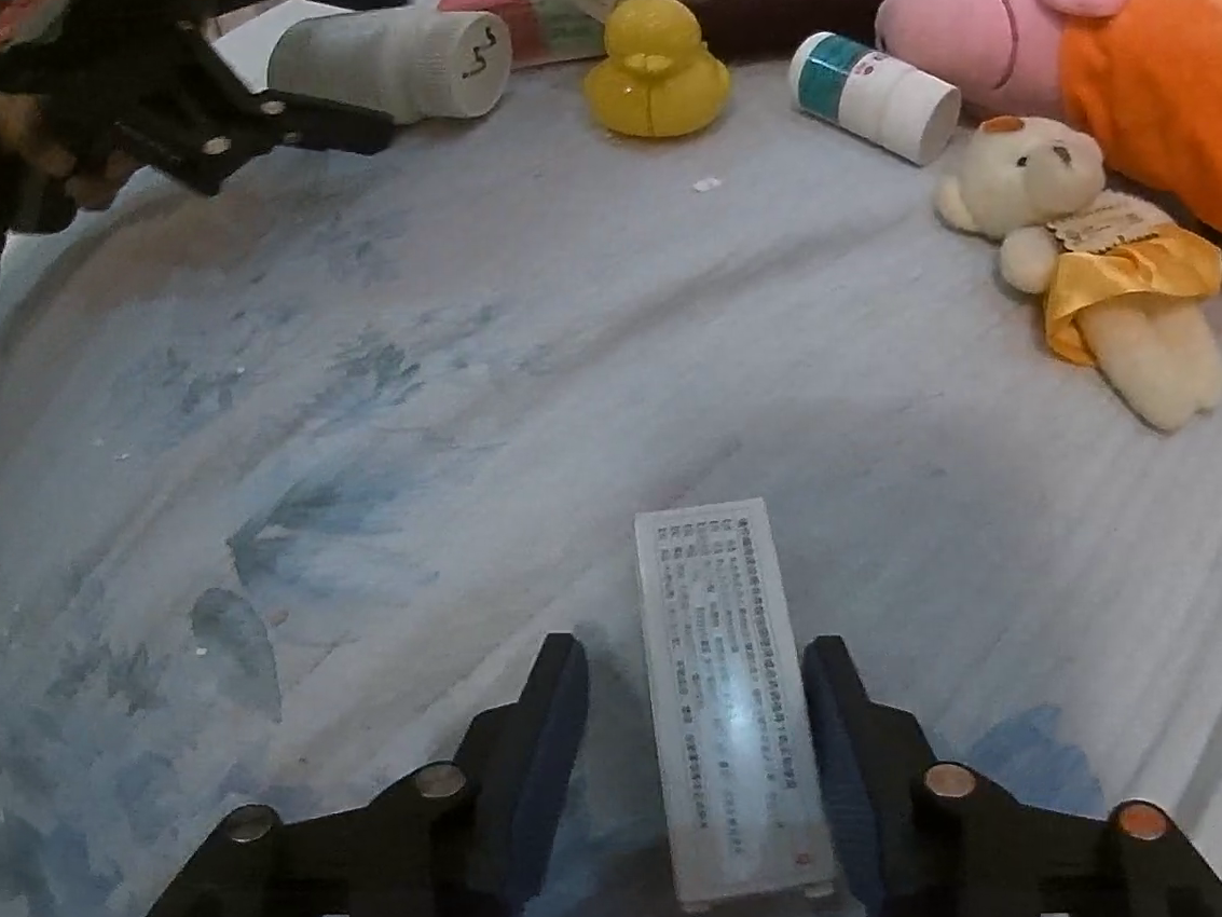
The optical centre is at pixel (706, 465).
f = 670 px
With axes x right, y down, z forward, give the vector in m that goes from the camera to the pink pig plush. [0.140, -0.133, 0.143]
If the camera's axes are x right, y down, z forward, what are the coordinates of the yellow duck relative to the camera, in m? [-0.013, -0.134, 0.186]
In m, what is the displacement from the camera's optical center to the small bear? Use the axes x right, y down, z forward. [0.113, -0.064, 0.155]
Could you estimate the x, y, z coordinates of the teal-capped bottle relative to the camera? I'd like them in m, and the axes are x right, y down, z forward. [0.060, -0.133, 0.193]
